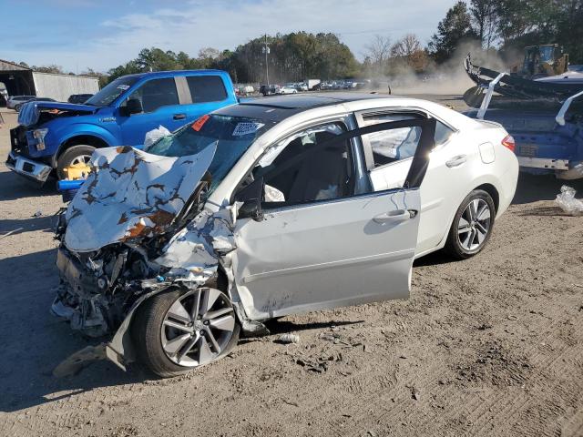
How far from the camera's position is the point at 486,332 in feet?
12.7

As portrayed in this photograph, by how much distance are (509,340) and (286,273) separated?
69.2 inches

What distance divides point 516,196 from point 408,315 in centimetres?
474

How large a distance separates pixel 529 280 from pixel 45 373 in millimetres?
4203

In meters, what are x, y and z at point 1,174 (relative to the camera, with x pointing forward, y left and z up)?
(11.16, 6.42, 0.98)

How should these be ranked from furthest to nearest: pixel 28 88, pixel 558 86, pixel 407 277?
pixel 28 88, pixel 558 86, pixel 407 277

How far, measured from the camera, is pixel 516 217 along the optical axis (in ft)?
22.5

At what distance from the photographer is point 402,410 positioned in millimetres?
3027

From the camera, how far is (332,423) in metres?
2.93

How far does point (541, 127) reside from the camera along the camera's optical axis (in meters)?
7.93

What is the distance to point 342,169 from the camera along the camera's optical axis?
3938 millimetres

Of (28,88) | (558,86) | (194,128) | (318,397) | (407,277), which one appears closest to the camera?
(318,397)

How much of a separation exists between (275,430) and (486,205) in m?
3.36

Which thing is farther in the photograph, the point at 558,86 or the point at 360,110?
the point at 558,86

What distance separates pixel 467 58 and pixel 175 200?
7680 mm

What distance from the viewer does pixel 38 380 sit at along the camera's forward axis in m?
3.44

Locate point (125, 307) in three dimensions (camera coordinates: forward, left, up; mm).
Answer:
(3264, 1076, -575)

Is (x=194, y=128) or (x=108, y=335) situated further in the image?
(x=194, y=128)

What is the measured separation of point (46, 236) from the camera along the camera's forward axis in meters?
6.48

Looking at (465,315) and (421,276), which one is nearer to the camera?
(465,315)

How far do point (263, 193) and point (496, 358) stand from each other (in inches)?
78.8

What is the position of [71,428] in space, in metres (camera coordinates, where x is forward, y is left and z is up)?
(2.96, 1.29, -1.23)

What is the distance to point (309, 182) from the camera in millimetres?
3895
